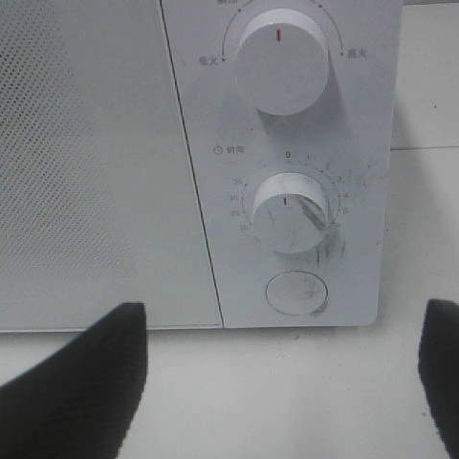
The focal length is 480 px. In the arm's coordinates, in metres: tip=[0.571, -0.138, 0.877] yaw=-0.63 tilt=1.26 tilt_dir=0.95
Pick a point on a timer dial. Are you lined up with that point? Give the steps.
Timer dial: pixel (290, 211)
Going straight down, the gripper lands: below the picture
Error right in the picture ~ 0.004 m
Error up in the picture ~ 0.097 m
Picture right, in the arm's axes = (cos(yaw), sin(yaw)) = (cos(-0.63), sin(-0.63)) = (0.808, -0.589)
Picture up, in the arm's axes = (-sin(yaw), cos(yaw)) = (0.589, 0.808)
Move = error right * picture right + error up * picture up = 0.004 * (0.808, -0.589) + 0.097 * (0.589, 0.808) = (0.060, 0.076) m
Target = tip + move = (0.571, -0.138) + (0.060, 0.076) = (0.631, -0.062) m
Distance to move = sqrt(0.060**2 + 0.076**2) = 0.097 m
Lined up (within 0.02 m)? 0.097 >= 0.02, so no
